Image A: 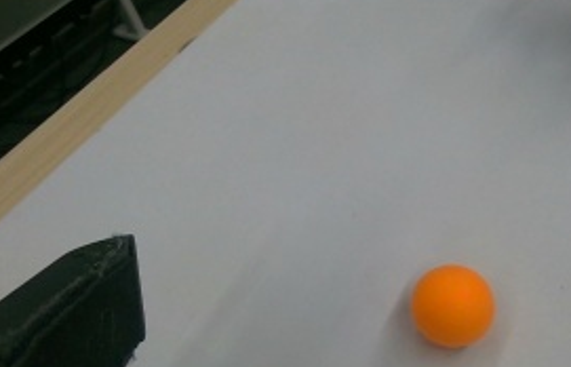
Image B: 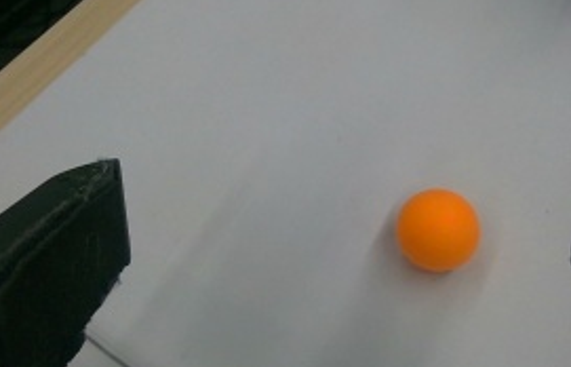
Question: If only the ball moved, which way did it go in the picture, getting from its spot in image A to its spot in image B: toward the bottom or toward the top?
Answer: toward the top

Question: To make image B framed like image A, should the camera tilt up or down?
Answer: up

